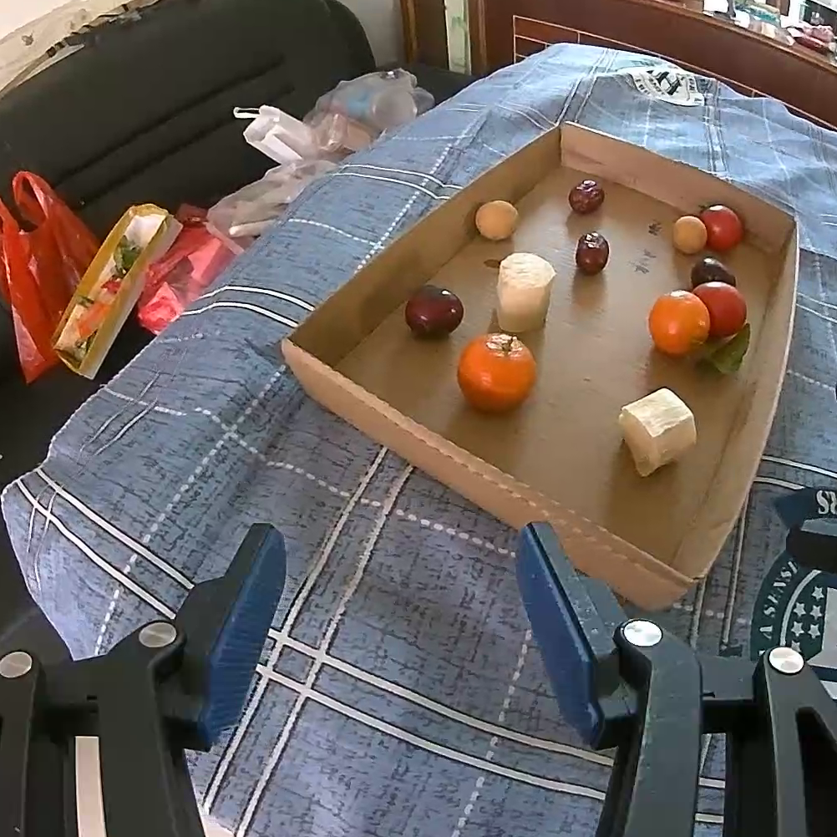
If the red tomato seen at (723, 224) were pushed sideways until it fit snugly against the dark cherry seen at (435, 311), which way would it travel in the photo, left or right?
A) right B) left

B)

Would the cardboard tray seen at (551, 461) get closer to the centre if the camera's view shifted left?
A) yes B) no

B)

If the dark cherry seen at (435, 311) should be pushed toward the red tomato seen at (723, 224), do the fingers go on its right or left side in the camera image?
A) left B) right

A)

